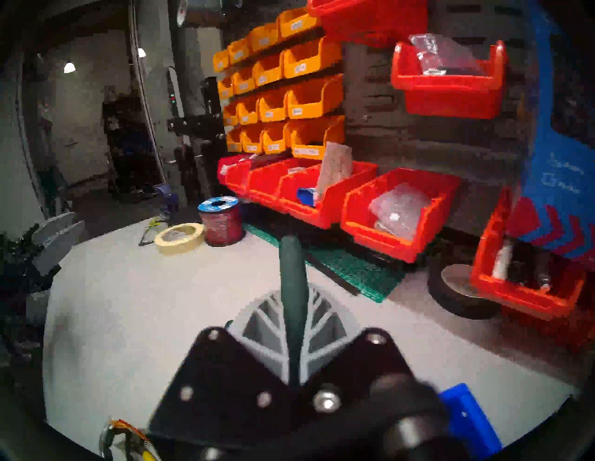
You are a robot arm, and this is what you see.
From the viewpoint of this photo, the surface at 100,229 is 98.0 inches away.
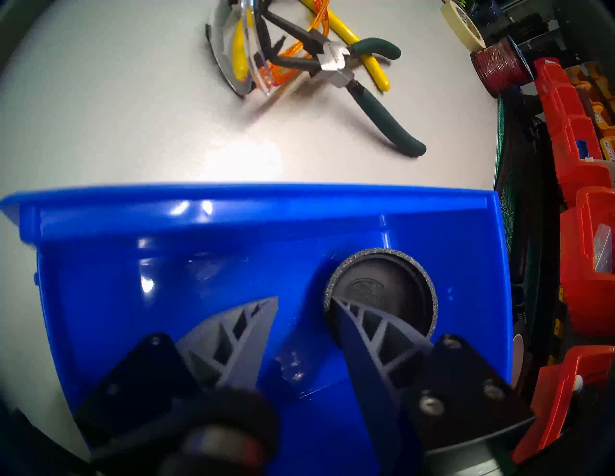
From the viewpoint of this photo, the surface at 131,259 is 3.8 inches away.
